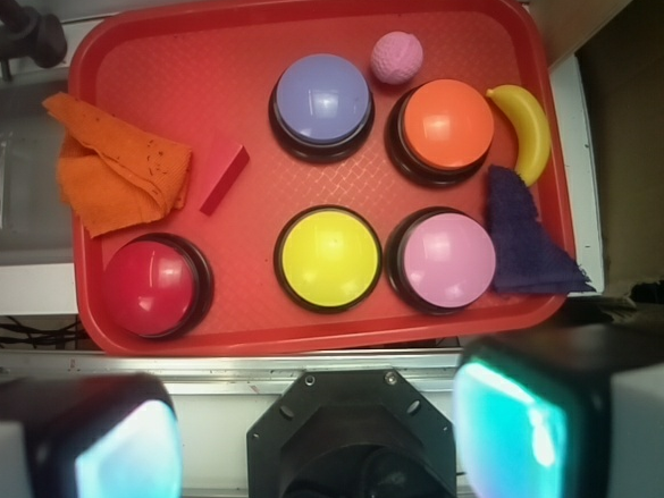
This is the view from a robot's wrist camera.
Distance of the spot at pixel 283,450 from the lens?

9.4 inches

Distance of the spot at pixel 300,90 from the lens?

11.1 inches

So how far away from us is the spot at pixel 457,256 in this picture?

10.7 inches

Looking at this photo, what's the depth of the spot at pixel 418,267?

10.8 inches

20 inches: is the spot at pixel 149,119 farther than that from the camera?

No

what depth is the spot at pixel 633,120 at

11.7 inches

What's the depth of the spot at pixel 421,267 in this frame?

10.8 inches

